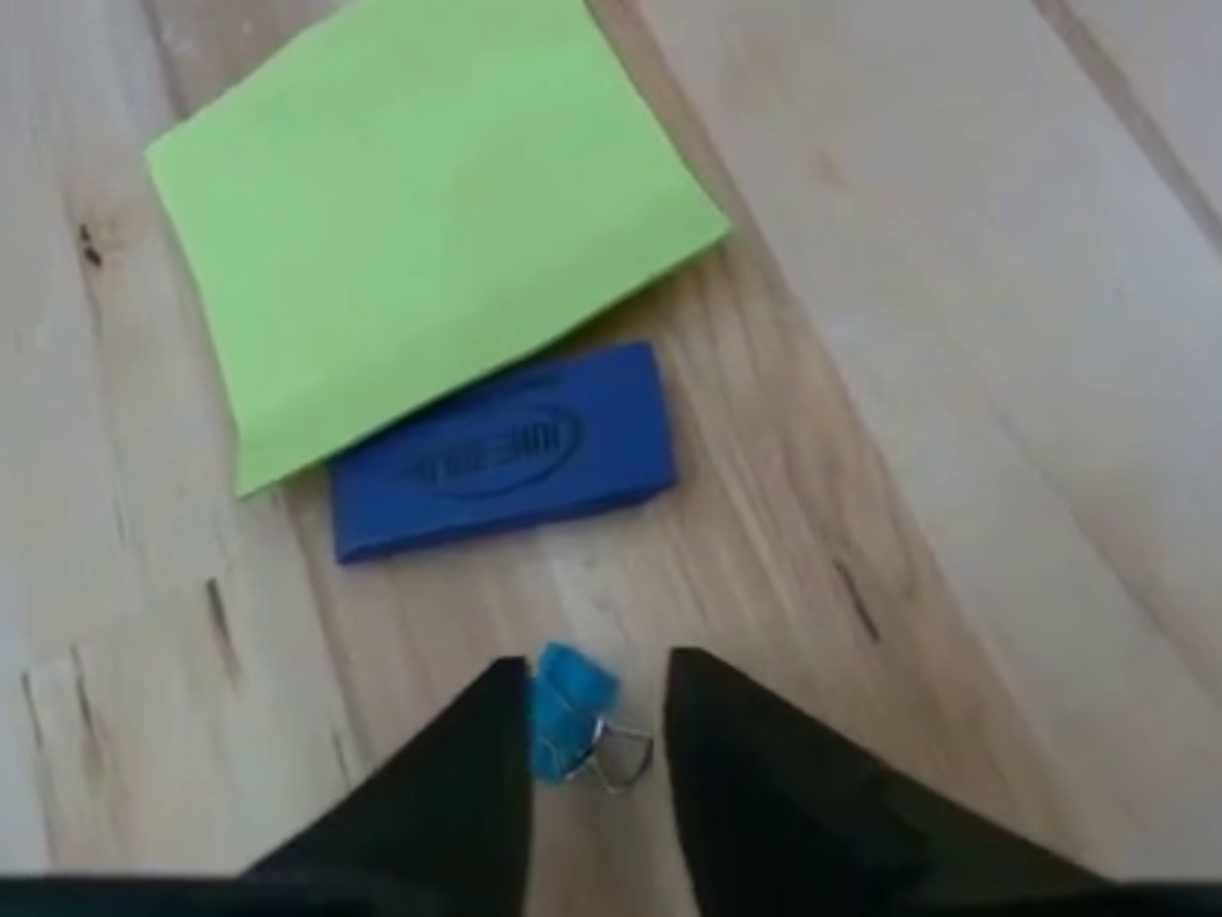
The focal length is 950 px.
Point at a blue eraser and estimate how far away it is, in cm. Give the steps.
Location: (543, 449)
Edge pixels: (332, 492), (666, 416)
Size in pixels = sqrt((666 - 332)**2 + (492 - 416)**2) = 343 px
Real size ~ 4.8 cm
Distance from the camera = focal length * real size / size in pixels = 950 * 4.8 / 343 = 13.3 cm
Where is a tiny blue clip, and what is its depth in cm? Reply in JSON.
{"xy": [575, 687], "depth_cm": 12.0}
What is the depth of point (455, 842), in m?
0.064
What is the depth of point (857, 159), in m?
0.126
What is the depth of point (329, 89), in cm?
15.1
